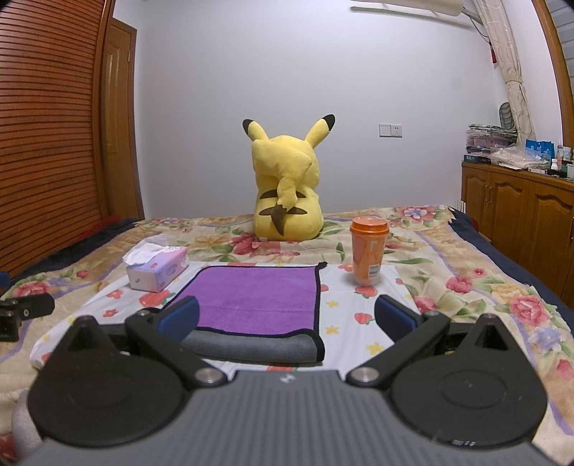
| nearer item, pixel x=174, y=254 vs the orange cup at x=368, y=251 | The orange cup at x=368, y=251 |
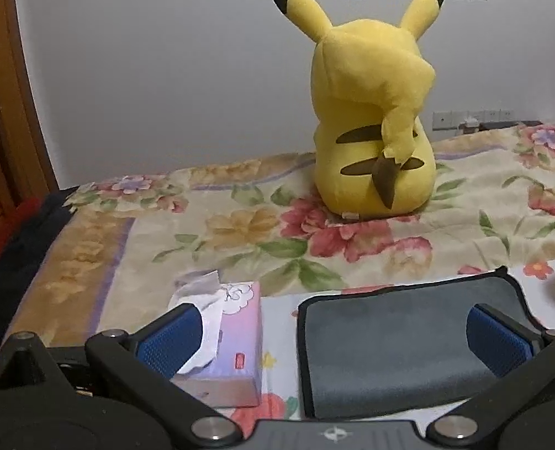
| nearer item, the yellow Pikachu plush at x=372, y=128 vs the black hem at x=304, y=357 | The black hem |
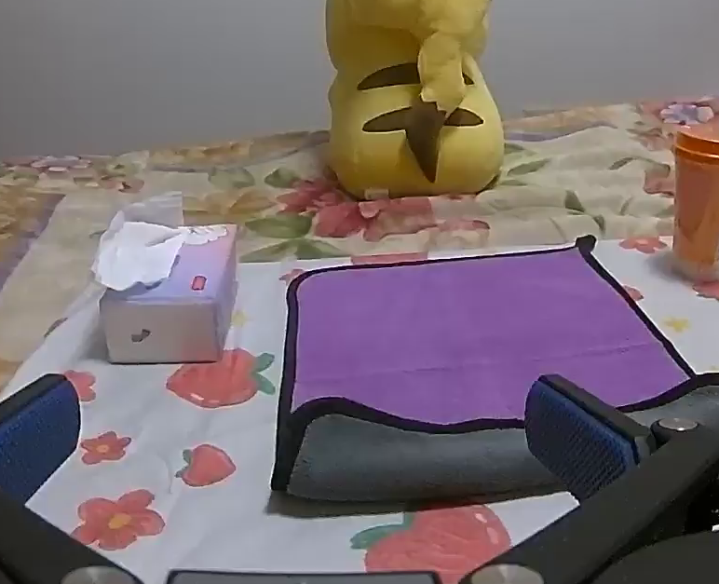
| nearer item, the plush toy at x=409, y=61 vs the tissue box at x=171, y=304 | The tissue box |
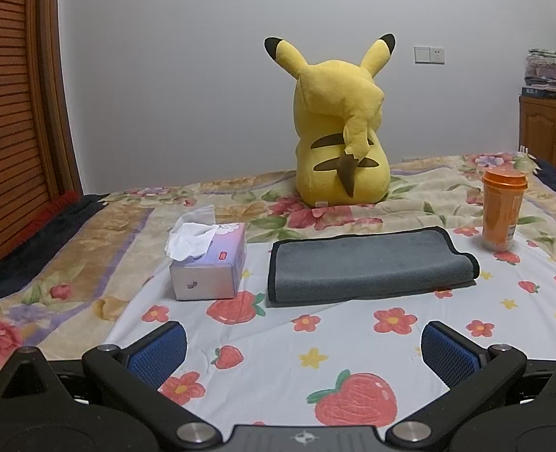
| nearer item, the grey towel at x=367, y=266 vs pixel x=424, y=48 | The grey towel at x=367, y=266 |
